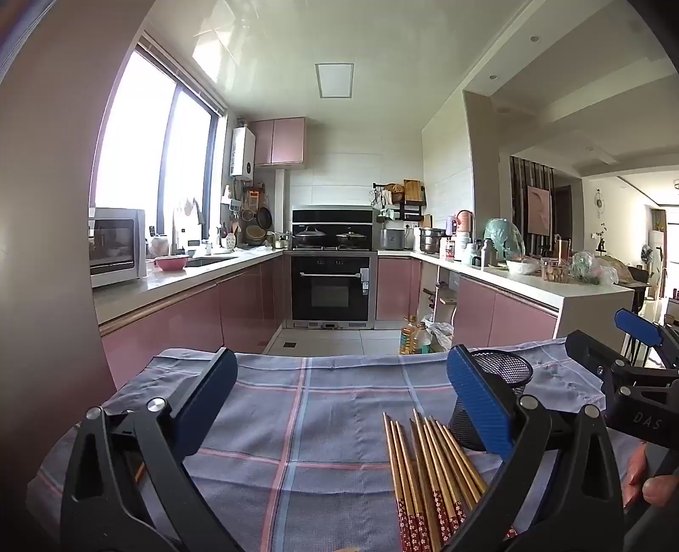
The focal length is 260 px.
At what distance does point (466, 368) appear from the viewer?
89mm

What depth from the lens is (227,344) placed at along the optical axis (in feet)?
4.00

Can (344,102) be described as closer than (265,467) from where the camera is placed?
No

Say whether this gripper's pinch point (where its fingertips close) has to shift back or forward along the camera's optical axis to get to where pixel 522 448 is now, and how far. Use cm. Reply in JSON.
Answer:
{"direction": "back", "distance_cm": 8.6}

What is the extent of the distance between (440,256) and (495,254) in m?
0.72

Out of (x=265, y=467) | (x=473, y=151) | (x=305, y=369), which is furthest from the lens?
(x=473, y=151)

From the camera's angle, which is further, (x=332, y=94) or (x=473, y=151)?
(x=332, y=94)

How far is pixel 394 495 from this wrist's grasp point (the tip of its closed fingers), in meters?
0.19

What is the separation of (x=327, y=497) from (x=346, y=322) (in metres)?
2.45

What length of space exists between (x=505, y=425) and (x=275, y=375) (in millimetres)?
402

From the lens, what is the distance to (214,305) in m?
1.09

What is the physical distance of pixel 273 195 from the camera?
2.93 metres

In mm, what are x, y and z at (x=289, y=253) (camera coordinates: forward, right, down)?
(2498, -510, -209)

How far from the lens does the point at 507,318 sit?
912 mm

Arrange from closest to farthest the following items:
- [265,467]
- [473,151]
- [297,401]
[265,467] → [297,401] → [473,151]

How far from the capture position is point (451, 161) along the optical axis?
2.10 meters

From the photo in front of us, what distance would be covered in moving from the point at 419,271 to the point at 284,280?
4.259ft

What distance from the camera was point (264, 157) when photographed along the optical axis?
8.630ft

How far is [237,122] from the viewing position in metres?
2.32

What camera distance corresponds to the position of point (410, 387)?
37.8cm

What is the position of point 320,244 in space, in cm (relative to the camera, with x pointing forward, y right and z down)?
(271.4, -22.2, -31.7)

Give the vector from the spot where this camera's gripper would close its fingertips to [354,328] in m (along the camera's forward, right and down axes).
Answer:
(2.490, 0.124, 0.513)

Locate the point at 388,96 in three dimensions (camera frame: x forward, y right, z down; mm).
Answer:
(2052, 445, -1708)

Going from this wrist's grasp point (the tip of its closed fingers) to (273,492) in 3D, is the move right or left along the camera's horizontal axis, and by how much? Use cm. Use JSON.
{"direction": "left", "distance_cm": 6.4}

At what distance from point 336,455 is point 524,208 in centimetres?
399.1

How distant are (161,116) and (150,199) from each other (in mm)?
632
